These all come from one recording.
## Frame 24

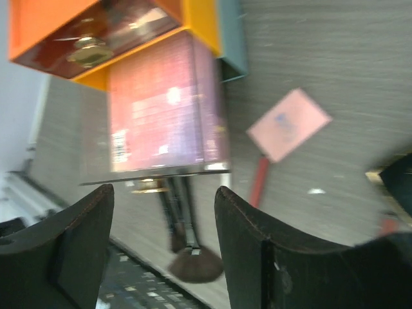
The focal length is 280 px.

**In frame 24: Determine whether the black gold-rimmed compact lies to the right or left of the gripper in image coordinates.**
Right.

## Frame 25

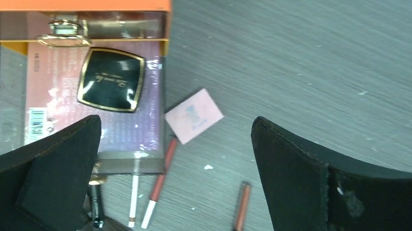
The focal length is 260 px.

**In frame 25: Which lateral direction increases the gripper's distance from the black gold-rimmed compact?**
Right.

